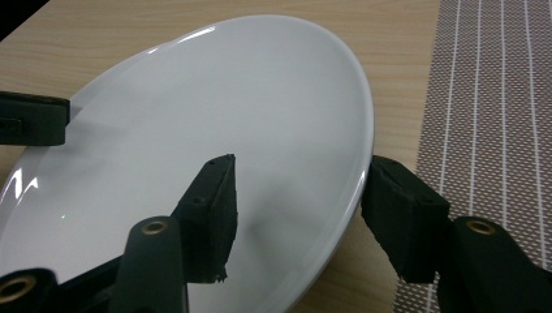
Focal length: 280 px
the top plate at (228, 111) depth estimate	18.4cm
point-to-point distance the top plate at (228, 111)–the grey striped placemat at (495, 98)	15.6cm
camera depth of the grey striped placemat at (495, 98)	15.7cm
